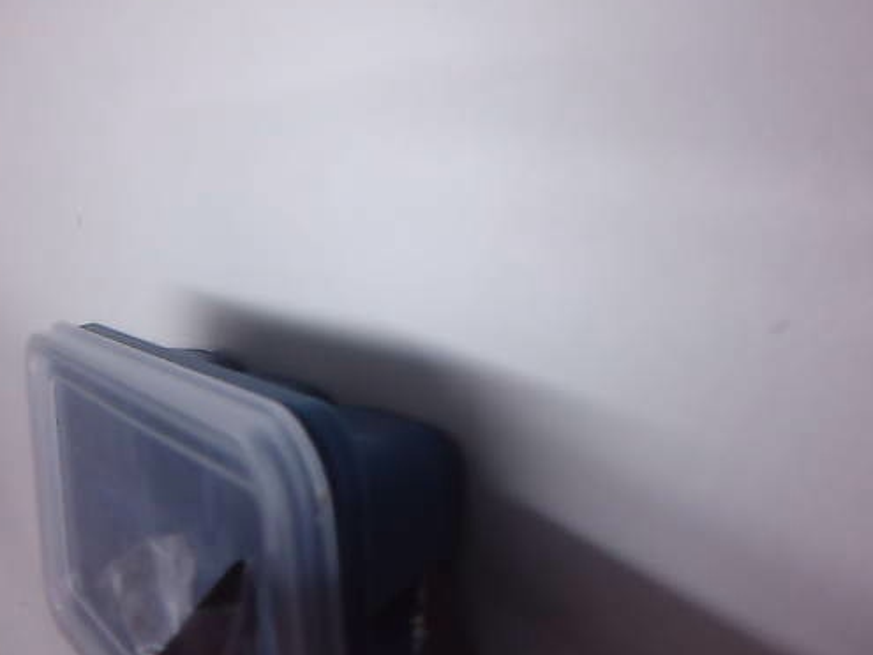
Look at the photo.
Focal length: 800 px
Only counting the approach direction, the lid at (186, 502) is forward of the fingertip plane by 2.6cm.
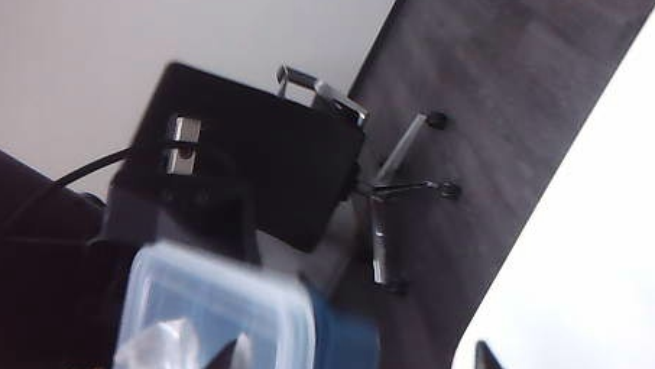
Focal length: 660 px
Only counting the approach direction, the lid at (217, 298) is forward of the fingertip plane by 6.7cm.
